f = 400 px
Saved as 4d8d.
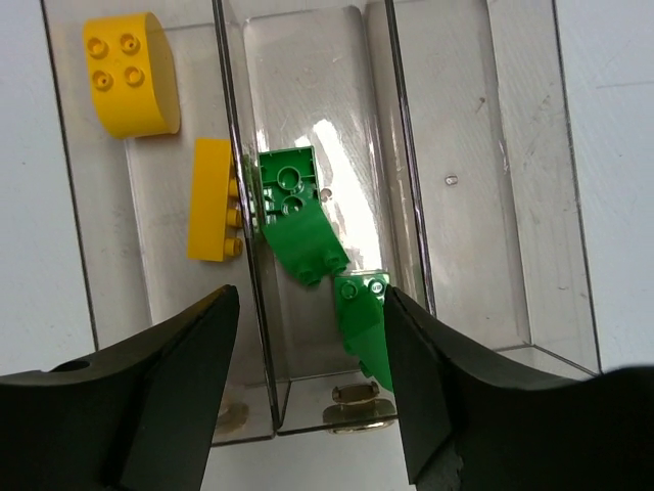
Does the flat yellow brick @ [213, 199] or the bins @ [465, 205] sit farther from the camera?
The bins
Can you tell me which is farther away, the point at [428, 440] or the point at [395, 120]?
The point at [395, 120]
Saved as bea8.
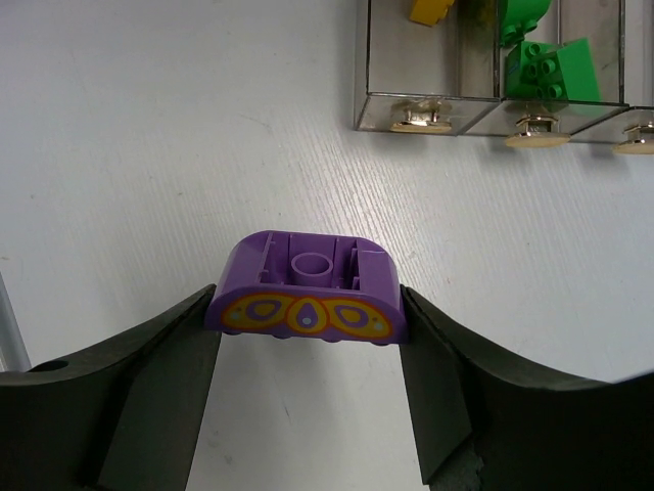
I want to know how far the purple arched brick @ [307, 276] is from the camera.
4.8 inches
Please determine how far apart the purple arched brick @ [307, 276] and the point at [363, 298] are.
0.7 inches
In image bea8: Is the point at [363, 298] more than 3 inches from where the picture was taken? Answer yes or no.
Yes
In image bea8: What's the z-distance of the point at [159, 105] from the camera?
11.2 inches
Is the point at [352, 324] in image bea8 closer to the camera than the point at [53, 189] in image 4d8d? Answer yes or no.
Yes
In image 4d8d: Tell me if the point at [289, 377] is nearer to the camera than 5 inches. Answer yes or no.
No
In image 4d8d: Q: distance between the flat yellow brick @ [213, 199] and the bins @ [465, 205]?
5.9 inches
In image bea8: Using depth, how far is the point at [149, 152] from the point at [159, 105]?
1.4 inches
